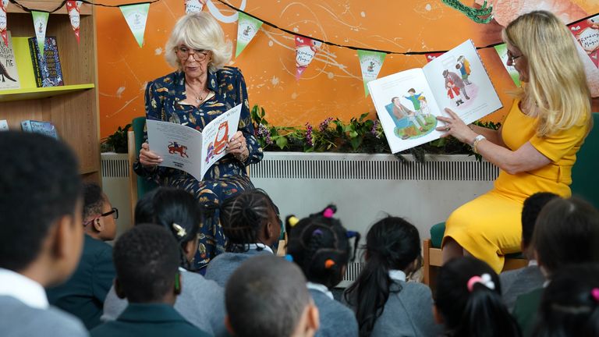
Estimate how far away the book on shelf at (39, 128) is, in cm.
343.6
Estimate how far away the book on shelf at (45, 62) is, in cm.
346.3
